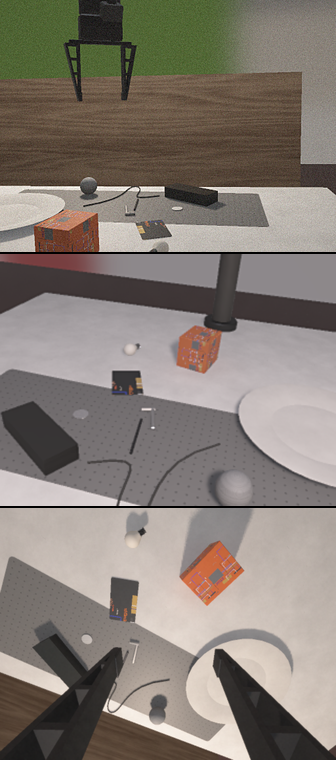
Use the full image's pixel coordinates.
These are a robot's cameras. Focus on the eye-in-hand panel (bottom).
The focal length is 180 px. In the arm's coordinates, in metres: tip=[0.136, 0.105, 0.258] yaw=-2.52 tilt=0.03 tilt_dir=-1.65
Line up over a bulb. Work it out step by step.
Bulb: at (134, 538)
Spot straight below the gripper: (166, 596)
Offset right in the picture ≈ -0.055 m
Offset up in the picture ≈ 0.101 m
Picture right, in the arm's axes = (cos(yaw), sin(yaw)) = (cos(-2.52), sin(-2.52)) = (-0.813, -0.582)
Picture up, in the arm's axes = (-sin(yaw), cos(yaw)) = (0.582, -0.813)
Move = offset right · picture right + offset up · picture up = -0.055 · (-0.813, -0.582) + 0.101 · (0.582, -0.813) = (0.103, -0.050) m
Goal = tip + move = (0.136, 0.105) + (0.103, -0.050) = (0.239, 0.055) m
Length of the move = √(0.103² + (-0.050)²) = 0.114 m
Already lined up (within 0.02 m)? 0.114 ≥ 0.02, so no
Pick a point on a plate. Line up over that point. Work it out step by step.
Plate: at (251, 660)
Spot straight below the gripper: (166, 596)
Offset right in the picture ≈ 0.197 m
Offset up in the picture ≈ -0.145 m
Picture right, in the arm's axes = (cos(yaw), sin(yaw)) = (cos(-2.52), sin(-2.52)) = (-0.813, -0.582)
Picture up, in the arm's axes = (-sin(yaw), cos(yaw)) = (0.582, -0.813)
Move = offset right · picture right + offset up · picture up = 0.197 · (-0.813, -0.582) + (-0.145) · (0.582, -0.813) = (-0.245, 0.003) m
Goal = tip + move = (0.136, 0.105) + (-0.245, 0.003) = (-0.109, 0.108) m
Length of the move = √((-0.245)² + 0.003²) = 0.245 m
Already lined up (within 0.02 m)? 0.245 ≥ 0.02, so no
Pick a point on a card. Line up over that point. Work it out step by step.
Card: at (123, 600)
Spot straight below the gripper: (166, 596)
Offset right in the picture ≈ -0.087 m
Offset up in the picture ≈ -0.009 m
Picture right, in the arm's axes = (cos(yaw), sin(yaw)) = (cos(-2.52), sin(-2.52)) = (-0.813, -0.582)
Picture up, in the arm's axes = (-sin(yaw), cos(yaw)) = (0.582, -0.813)
Move = offset right · picture right + offset up · picture up = -0.087 · (-0.813, -0.582) + (-0.009) · (0.582, -0.813) = (0.065, 0.058) m
Goal = tip + move = (0.136, 0.105) + (0.065, 0.058) = (0.201, 0.163) m
Length of the move = √(0.065² + 0.058²) = 0.087 m
Already lined up (within 0.02 m)? 0.087 ≥ 0.02, so no
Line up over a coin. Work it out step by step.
Coin: at (87, 639)
Spot straight below the gripper: (166, 596)
Offset right in the picture ≈ -0.174 m
Offset up in the picture ≈ -0.094 m
Picture right, in the arm's axes = (cos(yaw), sin(yaw)) = (cos(-2.52), sin(-2.52)) = (-0.813, -0.582)
Picture up, in the arm's axes = (-sin(yaw), cos(yaw)) = (0.582, -0.813)
Move = offset right · picture right + offset up · picture up = -0.174 · (-0.813, -0.582) + (-0.094) · (0.582, -0.813) = (0.087, 0.178) m
Goal = tip + move = (0.136, 0.105) + (0.087, 0.178) = (0.223, 0.283) m
Length of the move = √(0.087² + 0.178²) = 0.198 m
Already lined up (within 0.02 m)? 0.198 ≥ 0.02, so no
